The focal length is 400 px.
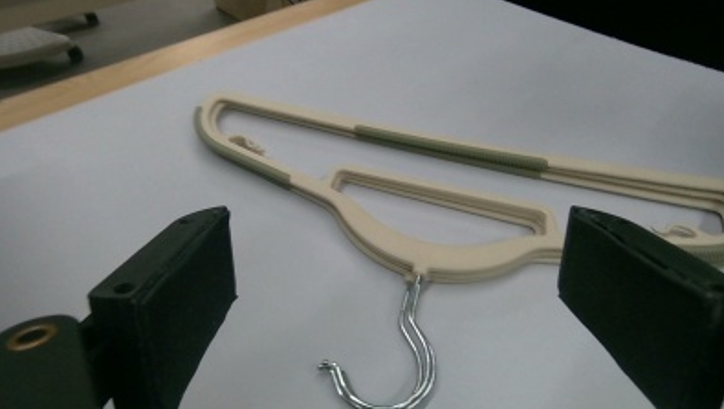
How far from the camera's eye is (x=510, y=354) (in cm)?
21.3

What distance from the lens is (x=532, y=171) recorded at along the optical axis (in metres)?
0.306

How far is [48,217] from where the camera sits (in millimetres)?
267

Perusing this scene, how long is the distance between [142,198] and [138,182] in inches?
0.74

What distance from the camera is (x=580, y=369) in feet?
0.684

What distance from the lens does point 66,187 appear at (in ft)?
0.937

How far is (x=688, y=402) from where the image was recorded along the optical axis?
6.5cm

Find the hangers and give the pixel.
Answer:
[444, 208]

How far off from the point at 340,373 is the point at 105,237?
178 millimetres

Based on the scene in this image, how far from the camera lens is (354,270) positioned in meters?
0.246

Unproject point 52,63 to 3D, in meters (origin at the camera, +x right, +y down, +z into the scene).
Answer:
(-1.245, -0.567, 1.564)

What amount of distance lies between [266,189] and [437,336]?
0.156 m

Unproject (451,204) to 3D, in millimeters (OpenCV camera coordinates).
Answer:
(64, 0, 285)

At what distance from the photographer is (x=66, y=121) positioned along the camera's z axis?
0.338 m

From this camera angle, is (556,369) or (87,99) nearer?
(556,369)

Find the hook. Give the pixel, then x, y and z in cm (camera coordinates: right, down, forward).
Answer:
(427,371), at (3.4, 8.6, 20.5)

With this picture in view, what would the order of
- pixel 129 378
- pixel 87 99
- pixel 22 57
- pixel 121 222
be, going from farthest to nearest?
pixel 22 57
pixel 87 99
pixel 121 222
pixel 129 378

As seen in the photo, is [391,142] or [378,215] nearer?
[378,215]

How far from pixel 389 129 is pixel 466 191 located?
0.089 m
